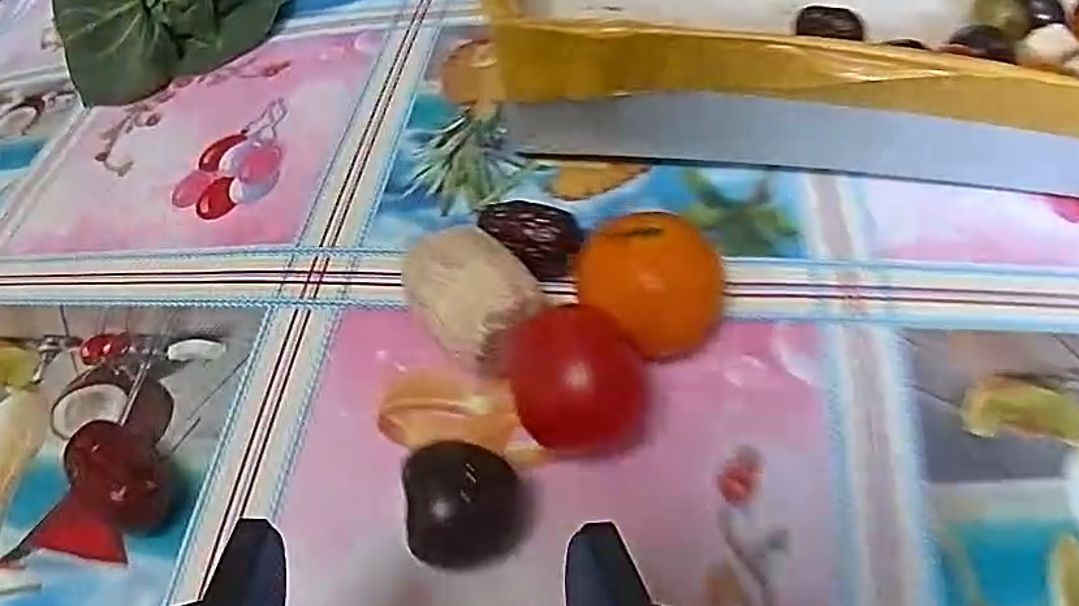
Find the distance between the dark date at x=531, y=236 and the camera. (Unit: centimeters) 19.5 centimeters
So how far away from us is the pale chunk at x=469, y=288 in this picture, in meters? 0.177 meters
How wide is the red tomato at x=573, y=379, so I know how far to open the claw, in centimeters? 2.9 centimeters
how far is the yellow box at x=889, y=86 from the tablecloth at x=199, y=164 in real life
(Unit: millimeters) 222 millimeters
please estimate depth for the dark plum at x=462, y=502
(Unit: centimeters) 15.0 centimeters
